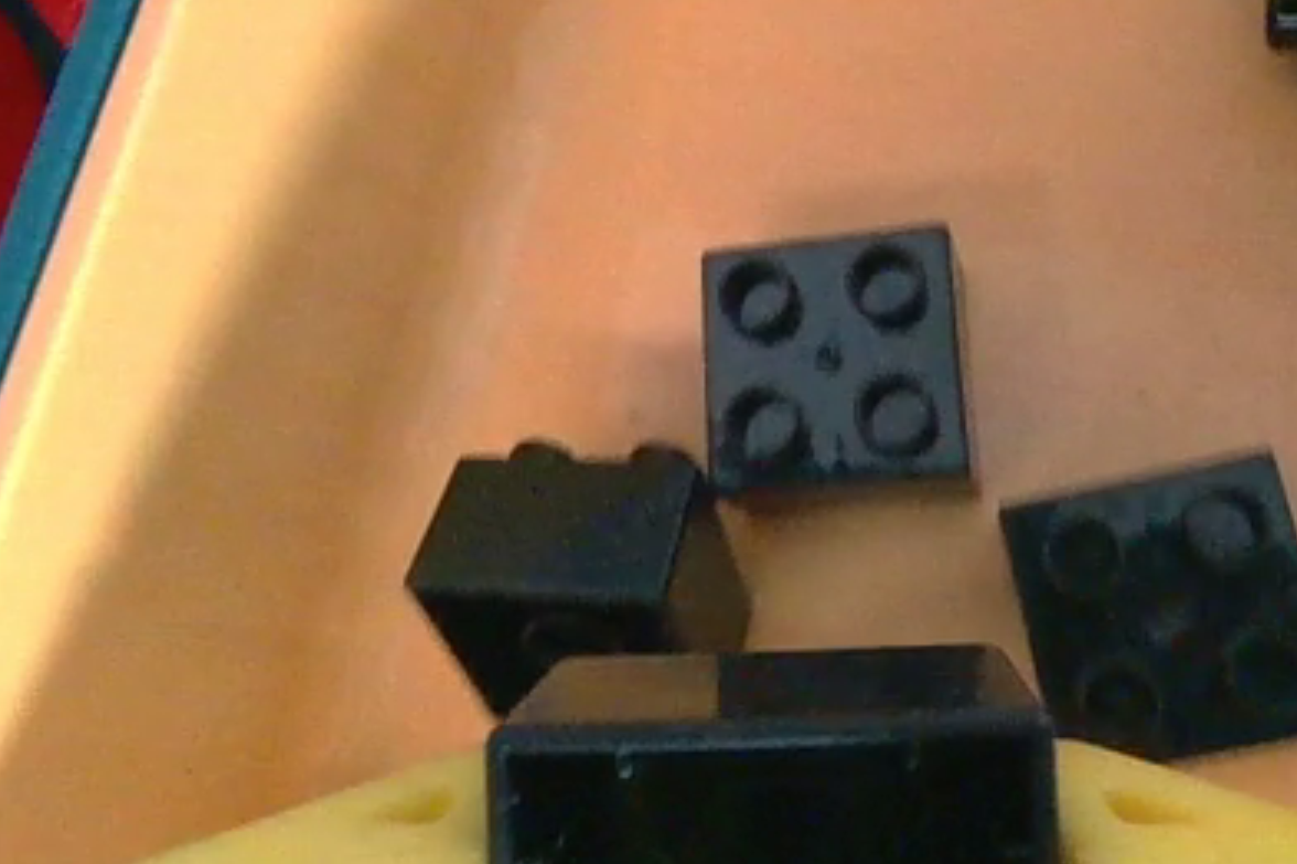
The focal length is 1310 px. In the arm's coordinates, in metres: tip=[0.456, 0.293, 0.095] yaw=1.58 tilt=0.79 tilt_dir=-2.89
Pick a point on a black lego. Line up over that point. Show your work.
Black lego: pixel (775, 829)
Spot straight below the gripper: (783, 807)
Gap right in the image ≈ 0.004 m
Gap up in the image ≈ 0.000 m
Image right, in the arm's axes = (cos(yaw), sin(yaw)) = (cos(1.58), sin(1.58)) = (-0.009, 1.000)
Image up, in the arm's axes = (-sin(yaw), cos(yaw)) = (-1.000, -0.009)
Move = gap right × image right + gap up × image up = 0.004 × (-0.009, 1.000) + 0.000 × (-1.000, -0.009) = (0.000, 0.004) m
New position = tip + move = (0.456, 0.293) + (0.000, 0.004) = (0.456, 0.297) m
Distance to move = √(0.000² + 0.004²) = 0.004 m
Already lined up (within 0.02 m)? 0.004 < 0.02, so yes
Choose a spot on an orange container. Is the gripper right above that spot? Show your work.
Orange container: pixel (544, 4)
Spot straight below the gripper: (783, 807)
Gap right in the image ≈ -0.052 m
Gap up in the image ≈ 0.110 m
Image right, in the arm's axes = (cos(yaw), sin(yaw)) = (cos(1.58), sin(1.58)) = (-0.009, 1.000)
Image up, in the arm's axes = (-sin(yaw), cos(yaw)) = (-1.000, -0.009)
Move = gap right × image right + gap up × image up = -0.052 × (-0.009, 1.000) + 0.110 × (-1.000, -0.009) = (-0.110, -0.053) m
New position = tip + move = (0.456, 0.293) + (-0.110, -0.053) = (0.346, 0.240) m
Distance to move = √((-0.110)² + (-0.053)²) = 0.122 m
Lined up (within 0.02 m)? 0.122 ≥ 0.02, so no
